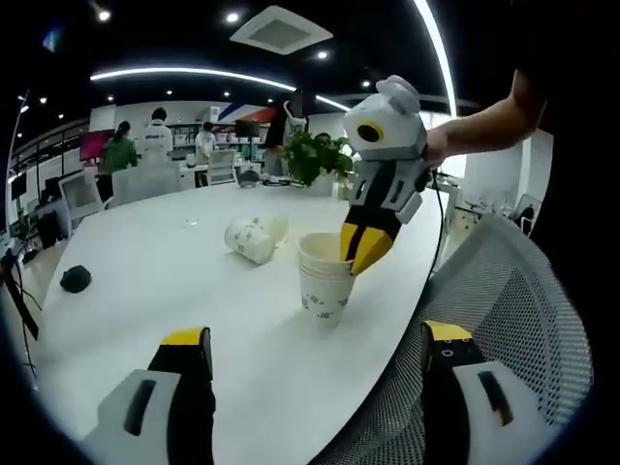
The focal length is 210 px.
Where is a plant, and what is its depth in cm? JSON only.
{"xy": [311, 155], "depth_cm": 80.3}
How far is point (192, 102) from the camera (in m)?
3.83
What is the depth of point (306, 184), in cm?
91.3
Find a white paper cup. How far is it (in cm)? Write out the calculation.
Position in the image: (246, 237)
Opposite edges: (242, 254), (258, 225)
Size in the image = √((258 − 242)² + (254 − 225)²) = 33 px
Real size ≈ 6.0 cm
Depth = focal length × real size ÷ size in the image = 210 × 6.0 ÷ 33 = 38.2 cm
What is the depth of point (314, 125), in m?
6.08
